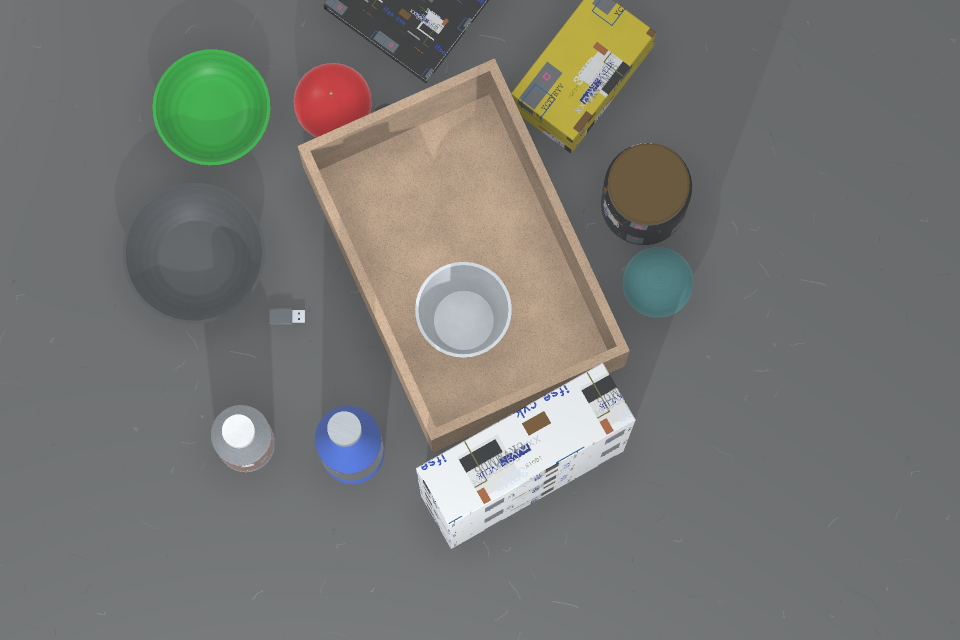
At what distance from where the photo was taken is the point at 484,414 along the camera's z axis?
3.556 m

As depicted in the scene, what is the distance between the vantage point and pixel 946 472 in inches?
144.46

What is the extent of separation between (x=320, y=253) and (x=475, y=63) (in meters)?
0.236

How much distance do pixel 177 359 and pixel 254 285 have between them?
10.6cm

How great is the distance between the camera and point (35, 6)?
3727 mm

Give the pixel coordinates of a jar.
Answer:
[646, 193]

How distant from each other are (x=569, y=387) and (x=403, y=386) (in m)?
0.308

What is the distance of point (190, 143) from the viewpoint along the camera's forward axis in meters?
3.701

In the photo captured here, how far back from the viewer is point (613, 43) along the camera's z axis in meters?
3.647

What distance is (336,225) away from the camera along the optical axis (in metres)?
3.578

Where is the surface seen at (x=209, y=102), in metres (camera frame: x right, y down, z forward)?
(-0.259, -0.208, 3.711)

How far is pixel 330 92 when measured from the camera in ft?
11.930

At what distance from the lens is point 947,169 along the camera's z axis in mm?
3706

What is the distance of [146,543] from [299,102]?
440 millimetres

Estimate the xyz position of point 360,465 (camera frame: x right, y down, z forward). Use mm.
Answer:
(-109, 132, 3526)
